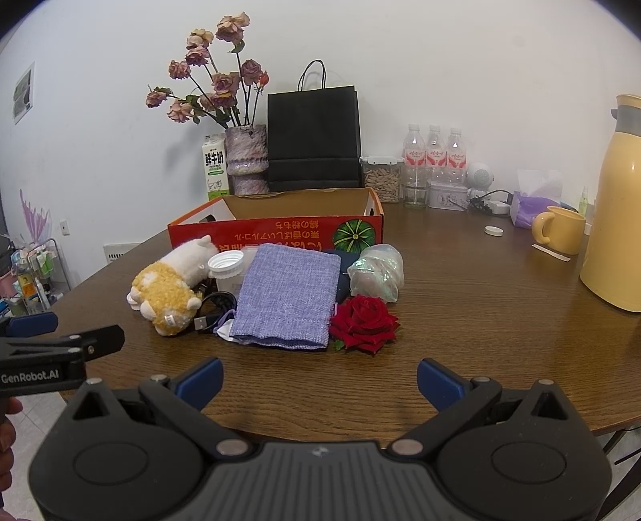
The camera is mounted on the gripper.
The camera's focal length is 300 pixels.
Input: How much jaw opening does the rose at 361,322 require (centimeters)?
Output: 5.7
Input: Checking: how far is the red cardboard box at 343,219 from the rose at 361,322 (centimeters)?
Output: 18.6
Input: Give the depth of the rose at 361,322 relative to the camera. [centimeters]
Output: 25.0
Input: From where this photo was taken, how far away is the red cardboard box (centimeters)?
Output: 39.2
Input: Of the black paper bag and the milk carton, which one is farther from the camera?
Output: milk carton
